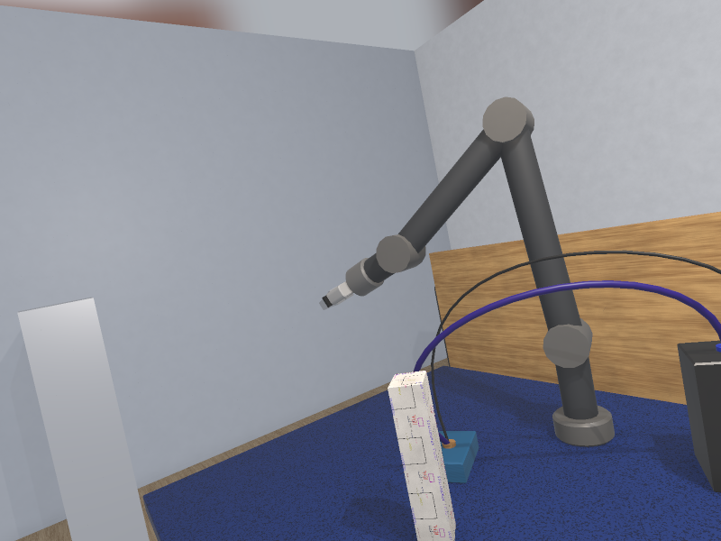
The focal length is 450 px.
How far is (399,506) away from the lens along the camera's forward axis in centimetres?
59.2

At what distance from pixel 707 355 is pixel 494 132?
38.5cm

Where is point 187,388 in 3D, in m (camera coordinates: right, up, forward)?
(-0.977, -0.662, 2.522)

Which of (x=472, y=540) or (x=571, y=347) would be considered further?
(x=571, y=347)

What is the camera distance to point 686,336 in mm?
724

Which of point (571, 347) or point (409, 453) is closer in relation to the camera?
point (409, 453)

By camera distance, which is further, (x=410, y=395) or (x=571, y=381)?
(x=571, y=381)

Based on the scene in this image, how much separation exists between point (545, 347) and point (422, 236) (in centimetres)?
24.9

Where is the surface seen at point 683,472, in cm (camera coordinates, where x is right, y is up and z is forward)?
(39.5, -24.6, 54.8)

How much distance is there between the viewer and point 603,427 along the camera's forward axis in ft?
2.098

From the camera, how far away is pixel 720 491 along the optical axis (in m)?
0.498

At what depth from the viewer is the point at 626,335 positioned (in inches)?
31.53

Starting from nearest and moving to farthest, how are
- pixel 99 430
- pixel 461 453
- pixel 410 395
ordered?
1. pixel 410 395
2. pixel 461 453
3. pixel 99 430

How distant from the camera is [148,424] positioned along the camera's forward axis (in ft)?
7.880

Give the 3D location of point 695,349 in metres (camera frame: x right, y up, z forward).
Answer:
(0.399, -0.094, 0.534)

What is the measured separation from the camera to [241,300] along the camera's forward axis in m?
2.728

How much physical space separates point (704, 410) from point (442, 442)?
32.2 cm

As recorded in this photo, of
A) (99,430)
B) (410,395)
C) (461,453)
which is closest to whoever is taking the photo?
(410,395)

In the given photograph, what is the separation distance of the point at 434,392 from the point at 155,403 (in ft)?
7.217

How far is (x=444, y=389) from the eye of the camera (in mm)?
995

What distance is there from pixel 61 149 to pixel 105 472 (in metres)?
1.622

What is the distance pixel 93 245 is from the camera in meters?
2.314

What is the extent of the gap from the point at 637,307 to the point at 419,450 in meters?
0.523
